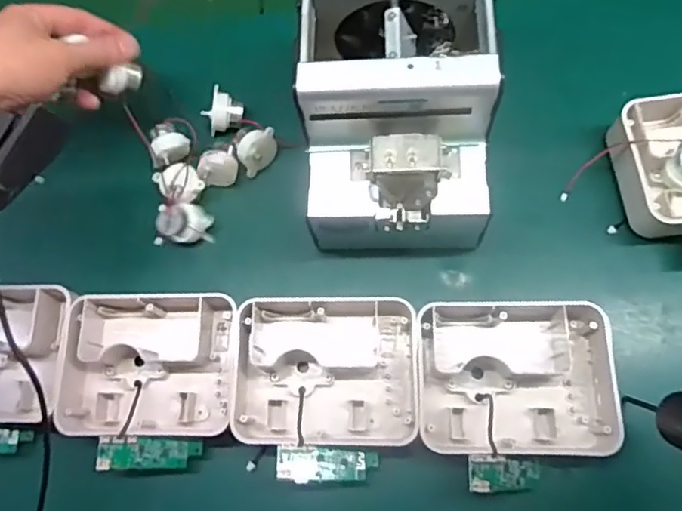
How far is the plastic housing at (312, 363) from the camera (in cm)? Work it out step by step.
Edges: (235, 373), (416, 373)
Real size ≈ 13.0 cm
Apparent size = 416 - 235 = 181 px
Focal length ≈ 600 px
Distance from the camera = focal length * real size / apparent size = 600 * 13.0 / 181 = 43.1 cm
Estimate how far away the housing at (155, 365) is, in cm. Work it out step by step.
Edges: (58, 365), (235, 365)
Real size ≈ 13.2 cm
Apparent size = 235 - 58 = 177 px
Distance from the camera = focal length * real size / apparent size = 600 * 13.2 / 177 = 44.7 cm
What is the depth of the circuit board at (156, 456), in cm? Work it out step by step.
Edges: (96, 454), (202, 454)
Real size ≈ 7.4 cm
Apparent size = 202 - 96 = 106 px
Distance from the camera = focal length * real size / apparent size = 600 * 7.4 / 106 = 41.9 cm
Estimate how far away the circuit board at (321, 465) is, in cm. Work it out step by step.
Edges: (275, 465), (378, 465)
Real size ≈ 7.0 cm
Apparent size = 378 - 275 = 103 px
Distance from the camera = focal length * real size / apparent size = 600 * 7.0 / 103 = 40.8 cm
